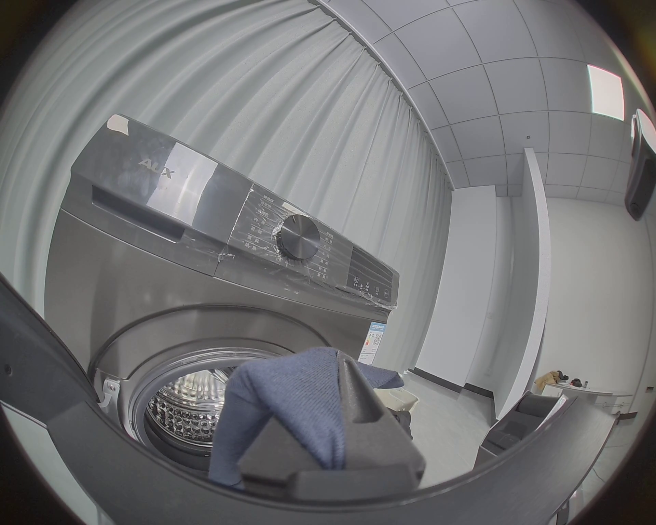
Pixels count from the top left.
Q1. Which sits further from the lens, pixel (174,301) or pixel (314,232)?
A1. Pixel (314,232).

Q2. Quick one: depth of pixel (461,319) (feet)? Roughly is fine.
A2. 6 ft.

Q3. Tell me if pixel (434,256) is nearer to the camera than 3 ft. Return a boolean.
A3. False

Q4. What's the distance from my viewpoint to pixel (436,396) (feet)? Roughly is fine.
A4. 5 ft.

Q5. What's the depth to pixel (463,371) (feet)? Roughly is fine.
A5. 5 ft.

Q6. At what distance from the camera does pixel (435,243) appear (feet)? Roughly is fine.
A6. 6 ft.

